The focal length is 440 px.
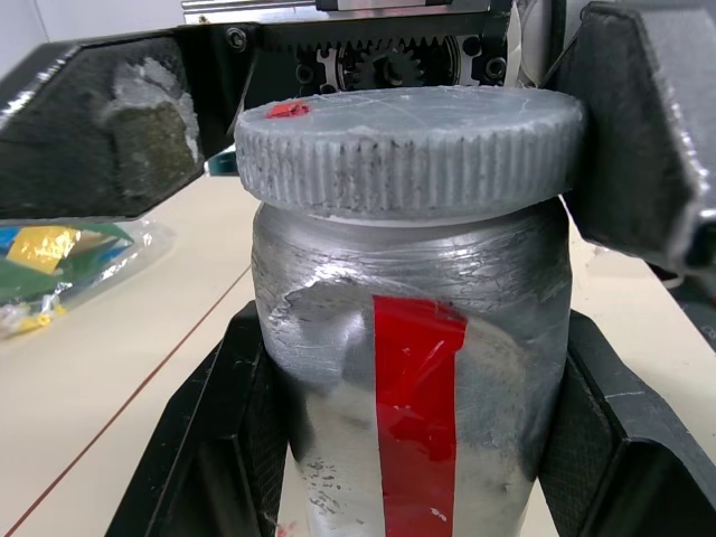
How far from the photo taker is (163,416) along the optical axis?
6.2 centimetres

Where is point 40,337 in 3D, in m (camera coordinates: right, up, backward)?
(-0.246, -0.052, -0.340)

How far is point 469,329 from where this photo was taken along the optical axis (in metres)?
0.057

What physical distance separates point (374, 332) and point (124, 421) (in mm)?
261

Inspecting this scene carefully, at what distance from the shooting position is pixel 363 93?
7.1cm

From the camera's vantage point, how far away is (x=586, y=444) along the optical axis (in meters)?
0.062

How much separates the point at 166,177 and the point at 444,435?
57mm

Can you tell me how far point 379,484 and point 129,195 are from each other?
0.058 metres

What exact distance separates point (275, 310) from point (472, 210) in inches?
1.22

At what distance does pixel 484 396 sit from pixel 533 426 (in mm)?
13

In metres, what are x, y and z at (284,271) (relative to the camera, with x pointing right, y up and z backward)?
(-0.010, 0.000, -0.061)

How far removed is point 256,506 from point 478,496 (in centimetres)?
3.4

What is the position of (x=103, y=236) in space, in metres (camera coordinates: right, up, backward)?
(-0.218, 0.029, -0.377)

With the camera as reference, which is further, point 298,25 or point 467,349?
point 298,25

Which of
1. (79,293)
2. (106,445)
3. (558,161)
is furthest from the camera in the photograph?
(79,293)

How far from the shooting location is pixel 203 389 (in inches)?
2.56

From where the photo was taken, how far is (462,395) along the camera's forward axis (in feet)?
0.197

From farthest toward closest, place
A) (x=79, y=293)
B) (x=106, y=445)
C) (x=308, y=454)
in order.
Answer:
(x=79, y=293) > (x=106, y=445) > (x=308, y=454)

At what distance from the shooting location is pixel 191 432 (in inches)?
2.31

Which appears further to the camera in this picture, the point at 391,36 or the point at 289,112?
the point at 391,36

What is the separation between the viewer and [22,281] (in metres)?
0.321

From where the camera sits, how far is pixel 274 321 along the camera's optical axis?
0.065 m

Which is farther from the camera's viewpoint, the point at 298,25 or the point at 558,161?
the point at 298,25
